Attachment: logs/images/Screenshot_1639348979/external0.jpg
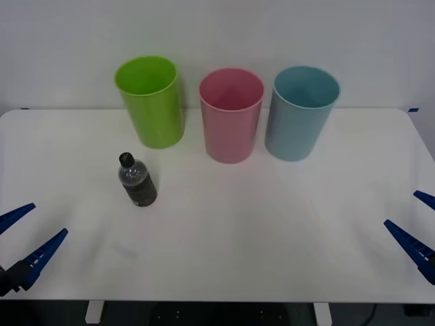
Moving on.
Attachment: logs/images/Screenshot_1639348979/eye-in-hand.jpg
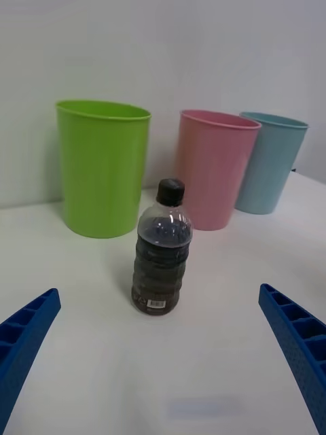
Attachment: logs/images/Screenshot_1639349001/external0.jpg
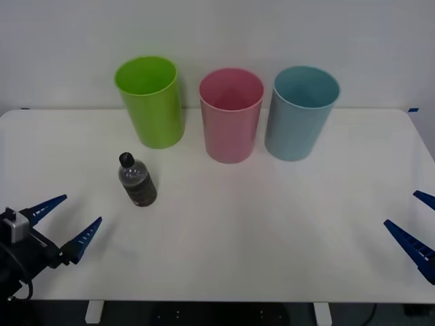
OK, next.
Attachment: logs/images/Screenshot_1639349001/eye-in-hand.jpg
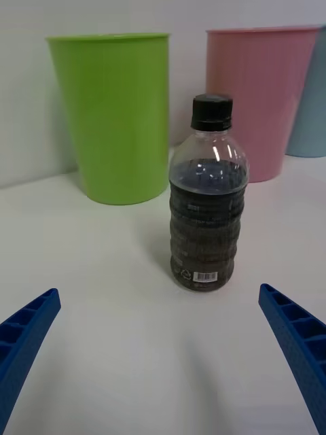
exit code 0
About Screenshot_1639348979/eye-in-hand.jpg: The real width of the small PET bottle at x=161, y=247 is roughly 7 cm.
